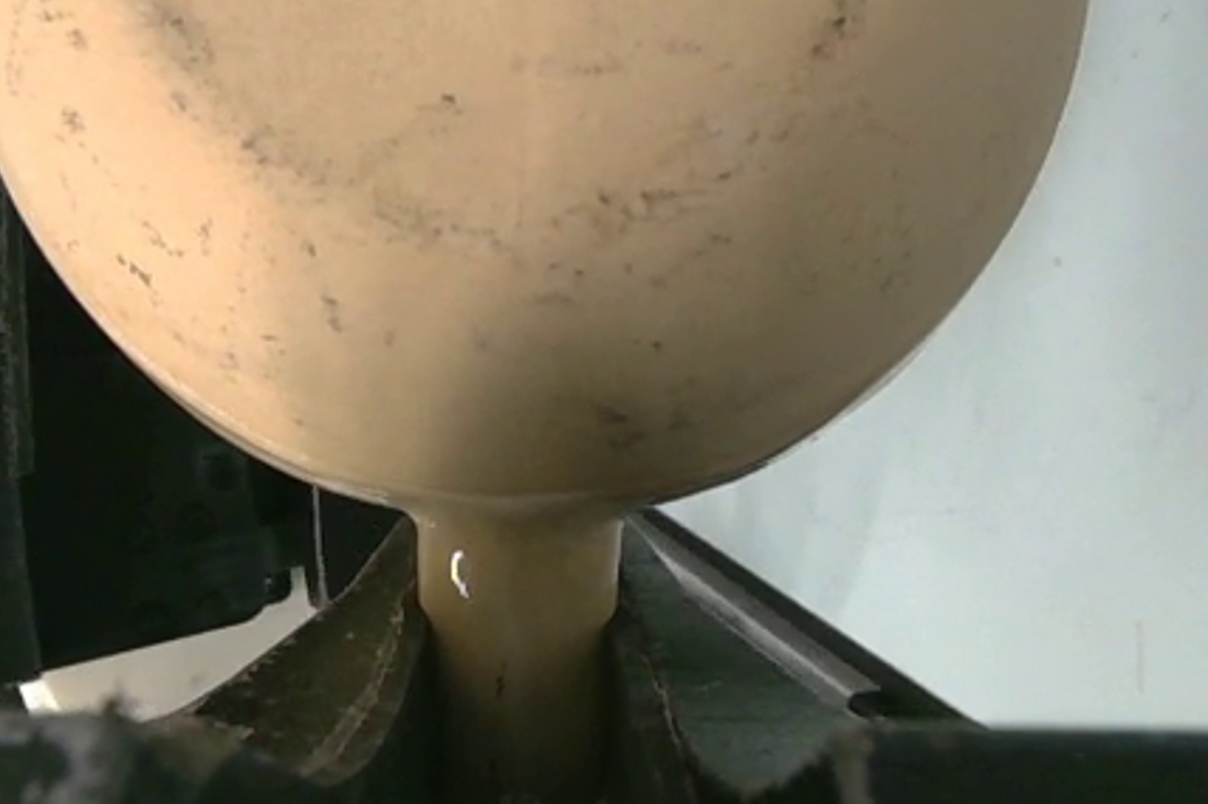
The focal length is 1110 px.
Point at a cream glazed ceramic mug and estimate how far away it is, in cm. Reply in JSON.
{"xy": [515, 108], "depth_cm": 7.5}
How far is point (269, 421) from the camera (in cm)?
8.3
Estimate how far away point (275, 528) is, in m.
0.198
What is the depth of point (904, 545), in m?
0.502
